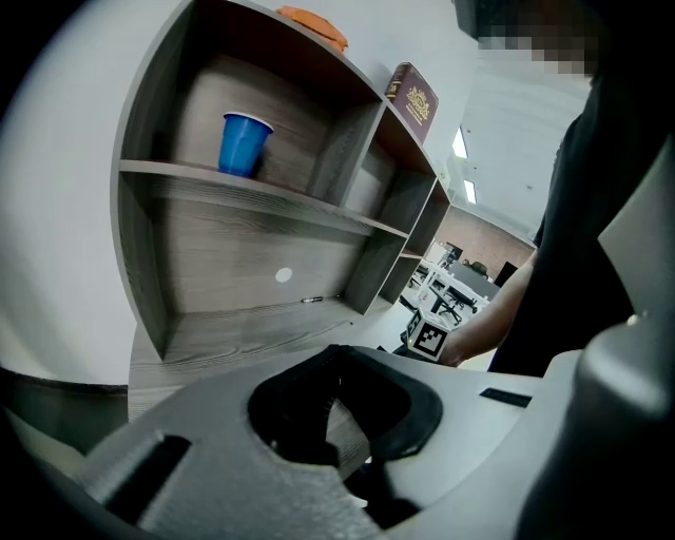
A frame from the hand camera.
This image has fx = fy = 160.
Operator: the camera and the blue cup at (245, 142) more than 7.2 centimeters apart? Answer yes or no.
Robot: yes
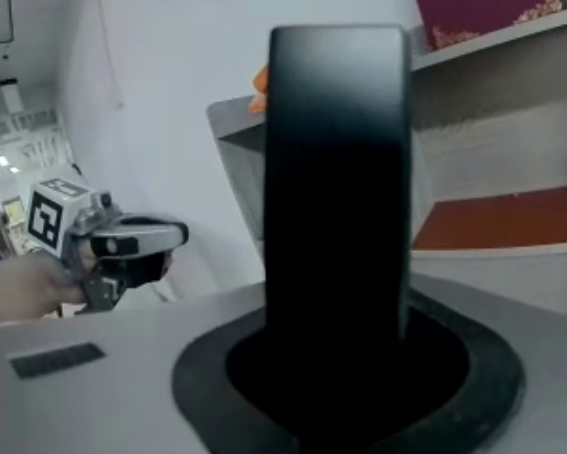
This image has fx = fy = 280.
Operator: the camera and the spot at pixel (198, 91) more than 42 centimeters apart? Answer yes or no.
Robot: yes
